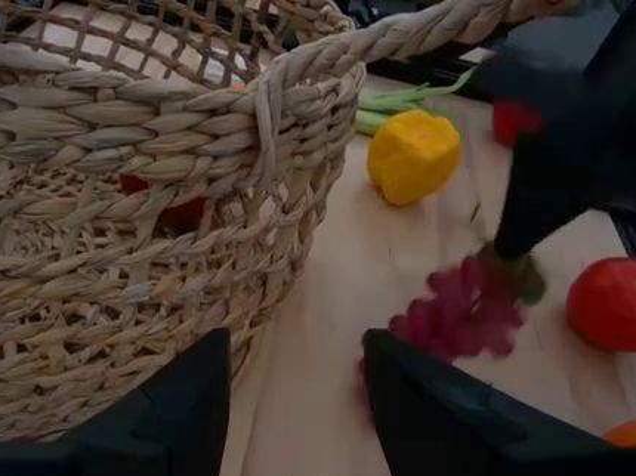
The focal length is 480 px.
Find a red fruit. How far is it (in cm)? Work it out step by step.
Location: (627, 302)
Opposite edges: (627, 259), (627, 351)
Apparent span = 351 - 259 = 92 px
Physical span: about 7.2 cm
Depth = focal length * physical span / apparent span = 480 * 7.2 / 92 = 37.6 cm
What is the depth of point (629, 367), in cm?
38.9
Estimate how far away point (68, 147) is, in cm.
15.4
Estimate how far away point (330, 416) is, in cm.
32.3
